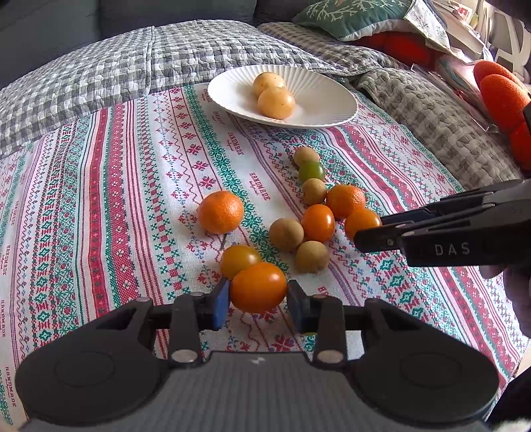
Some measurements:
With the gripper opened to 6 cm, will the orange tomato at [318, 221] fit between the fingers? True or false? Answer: true
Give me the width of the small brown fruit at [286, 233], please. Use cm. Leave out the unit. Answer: 2.8
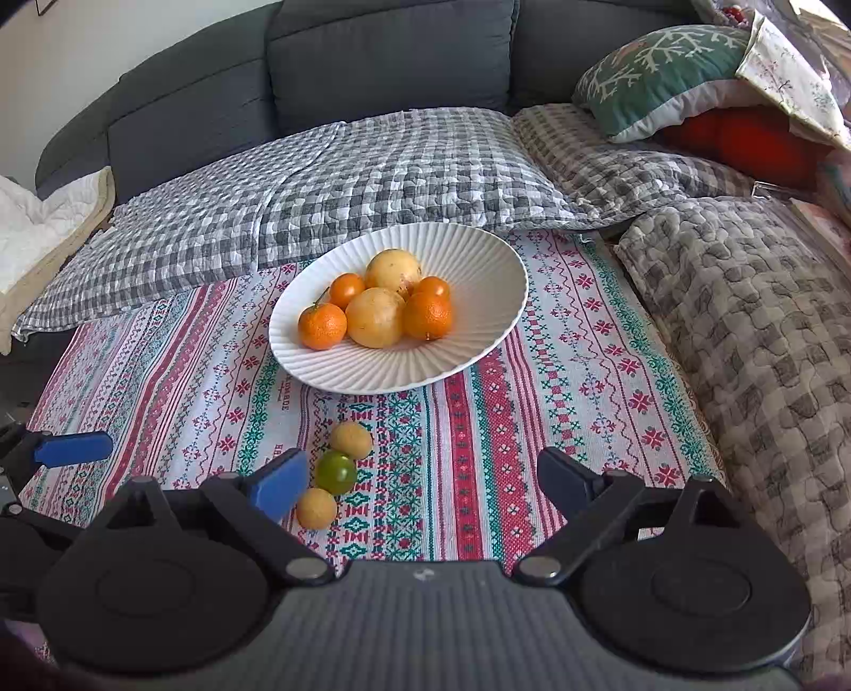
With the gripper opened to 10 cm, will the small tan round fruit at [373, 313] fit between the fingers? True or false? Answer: true
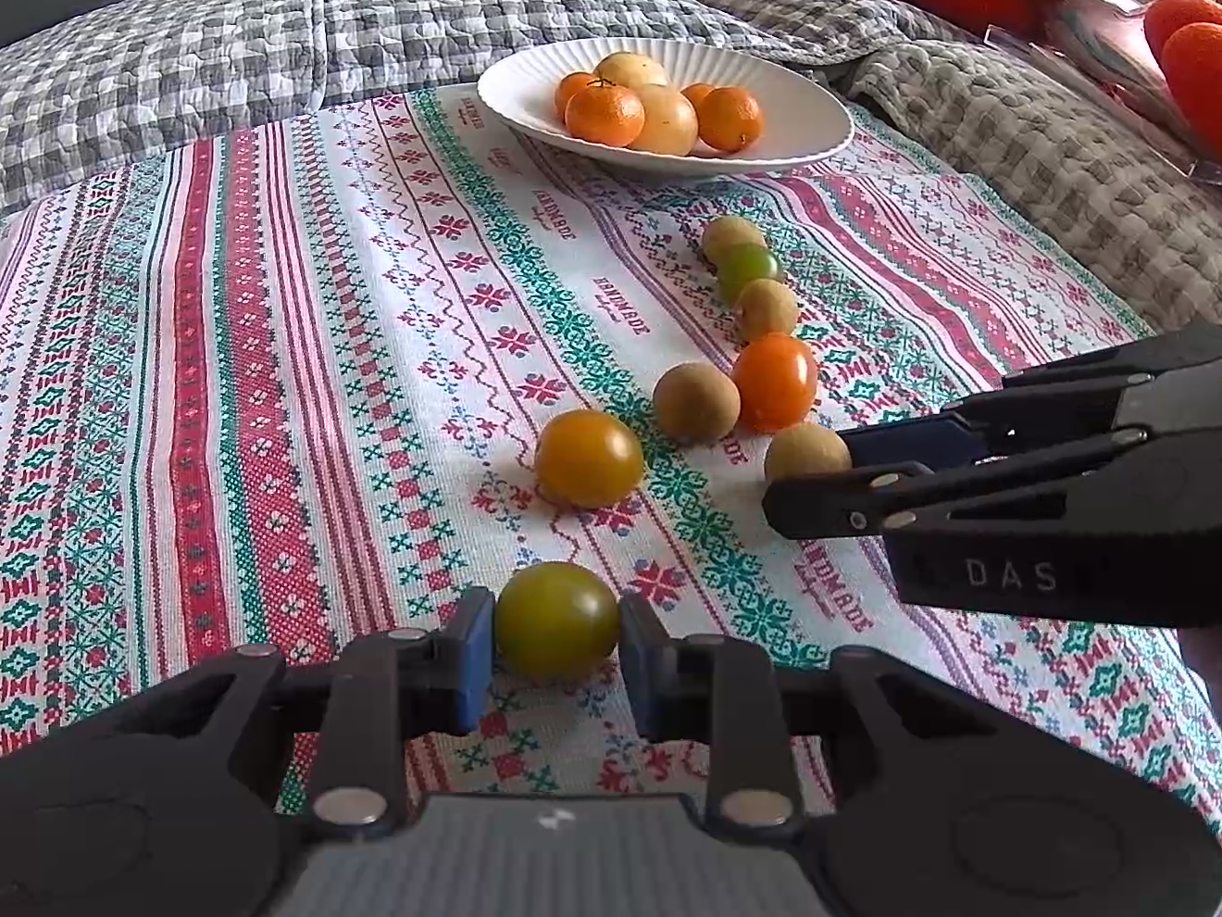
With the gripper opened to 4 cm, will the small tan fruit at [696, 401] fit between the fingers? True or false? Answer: true
